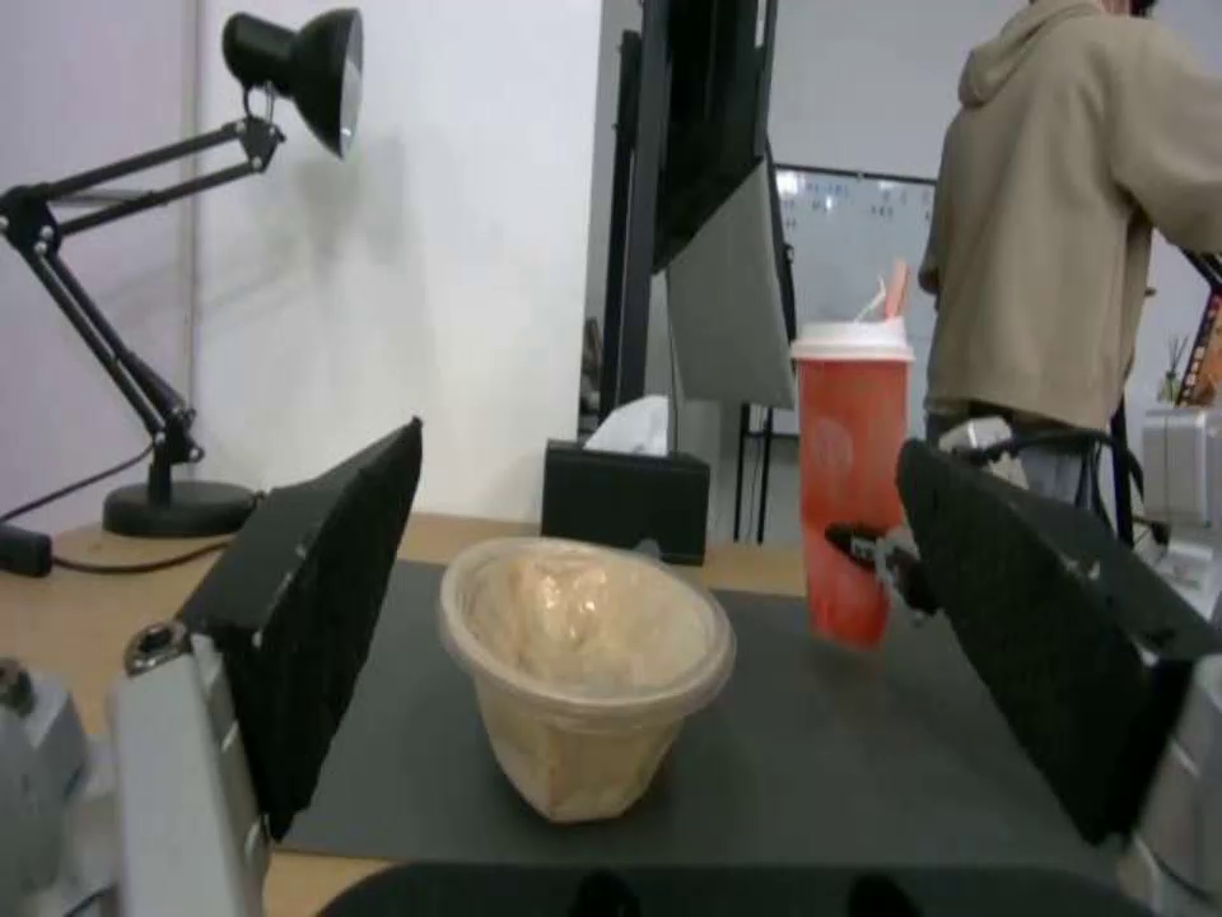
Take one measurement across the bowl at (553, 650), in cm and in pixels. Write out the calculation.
True span ≈ 14.1 cm
Endpoints: (447, 571), (674, 740)
Span in pixels = sqrt((674 - 447)^2 + (740 - 571)^2) = 283 px
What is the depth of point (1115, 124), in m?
1.068
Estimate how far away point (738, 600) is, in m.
0.619
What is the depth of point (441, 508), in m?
0.861
